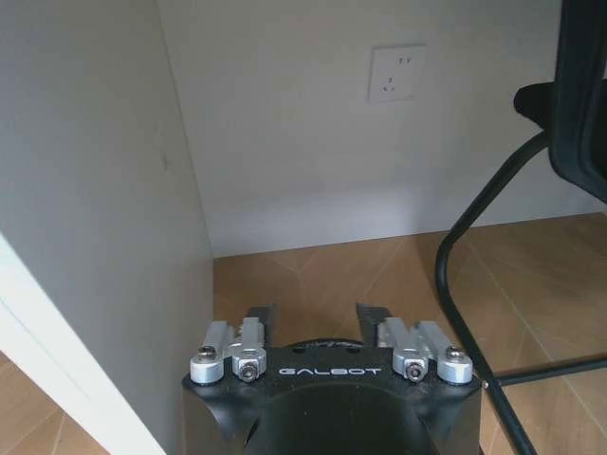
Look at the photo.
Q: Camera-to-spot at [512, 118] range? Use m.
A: approximately 0.707 meters
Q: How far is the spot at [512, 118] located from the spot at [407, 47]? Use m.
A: approximately 0.283 meters
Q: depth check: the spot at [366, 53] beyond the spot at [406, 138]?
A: no
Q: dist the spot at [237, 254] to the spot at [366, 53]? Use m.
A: approximately 0.490 meters
